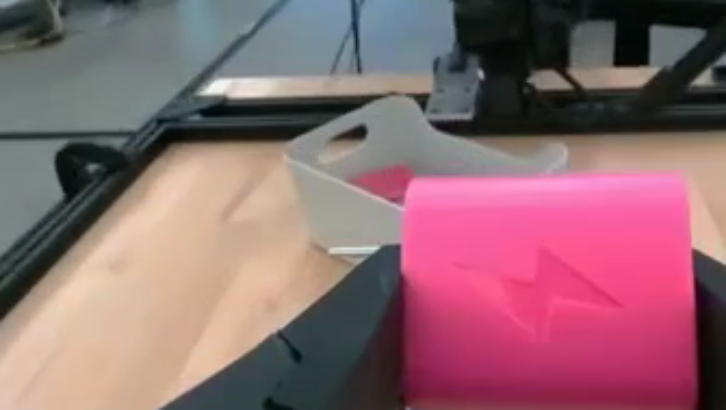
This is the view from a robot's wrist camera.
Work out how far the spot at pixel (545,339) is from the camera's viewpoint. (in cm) Depth: 8.8 centimeters.
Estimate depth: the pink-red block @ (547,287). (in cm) 8.9 centimeters from the camera.
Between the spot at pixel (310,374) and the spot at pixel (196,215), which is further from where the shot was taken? The spot at pixel (196,215) is the farther one.
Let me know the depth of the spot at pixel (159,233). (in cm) About 64.6 centimeters from the camera.
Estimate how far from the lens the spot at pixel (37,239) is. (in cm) Somewhere near 62.4 centimeters.
